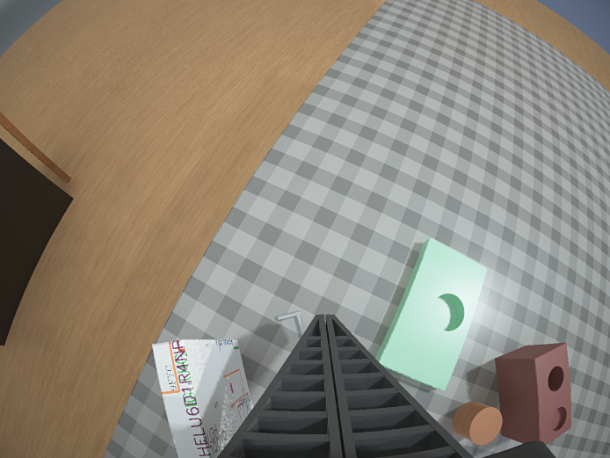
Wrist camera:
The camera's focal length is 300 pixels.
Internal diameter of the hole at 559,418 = 2 cm
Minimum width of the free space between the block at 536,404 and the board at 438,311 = 4 cm
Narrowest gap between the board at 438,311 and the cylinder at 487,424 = 3 cm
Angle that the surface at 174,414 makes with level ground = 0°
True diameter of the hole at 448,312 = 3 cm
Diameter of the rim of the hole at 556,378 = 2 cm
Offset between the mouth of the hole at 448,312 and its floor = 1 cm
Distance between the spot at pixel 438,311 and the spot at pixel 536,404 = 10 cm
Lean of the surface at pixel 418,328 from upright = 90°
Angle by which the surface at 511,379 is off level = 90°
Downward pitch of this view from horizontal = 69°
